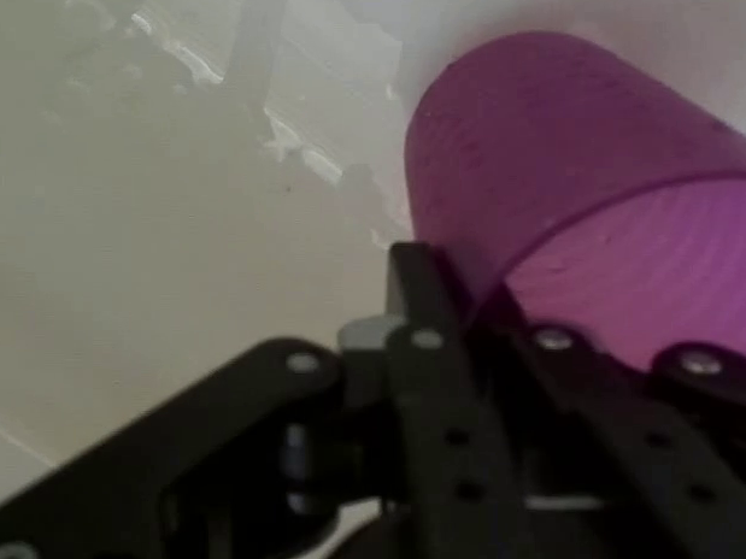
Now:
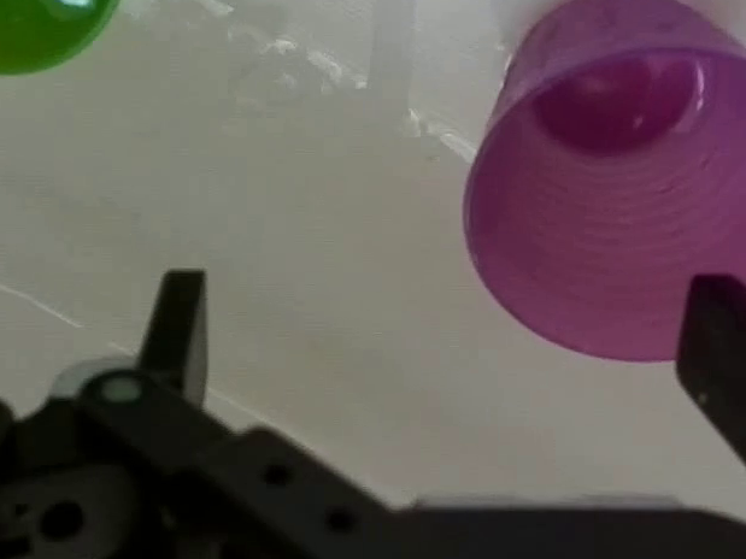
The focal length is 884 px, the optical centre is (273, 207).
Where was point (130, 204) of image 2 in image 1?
out of view
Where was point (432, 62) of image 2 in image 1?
[304, 77]
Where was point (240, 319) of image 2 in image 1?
[36, 338]
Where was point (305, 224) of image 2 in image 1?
[129, 240]
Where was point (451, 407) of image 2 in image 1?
hidden
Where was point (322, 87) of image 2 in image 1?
[172, 84]
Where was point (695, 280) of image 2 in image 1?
on the gripper
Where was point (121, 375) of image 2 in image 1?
on the gripper
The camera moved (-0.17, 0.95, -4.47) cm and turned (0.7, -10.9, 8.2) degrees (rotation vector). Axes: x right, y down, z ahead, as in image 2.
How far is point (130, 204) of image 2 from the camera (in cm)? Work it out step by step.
In image 1: out of view, so can't triangulate
Estimated depth ≈ 32.4 cm
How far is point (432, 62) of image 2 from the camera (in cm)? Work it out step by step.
In image 1: (304, 77)
Lens distortion: small
Without the rotation = (304, 77) rotated by (-0.7, 10.9, -8.2) degrees = (456, 70)
Parallax in x = 456 − 432 = 24 px
Pixels from centre = 456 − 273 = 183 px
Depth = (focal length × move right − pixels from centre × move ahead) ÷ parallax = (884 × (-0.17) − 183 × (-4.47)) ÷ 24 = (-150.28 − (-818.01)) ÷ 24 = 667.73 ÷ 24 = 27.8 cm
